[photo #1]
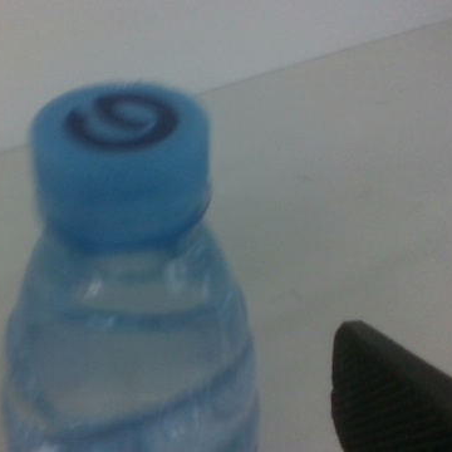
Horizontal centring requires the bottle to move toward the right.
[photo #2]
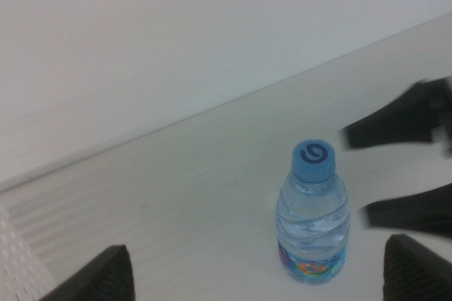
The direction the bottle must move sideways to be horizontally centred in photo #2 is left.
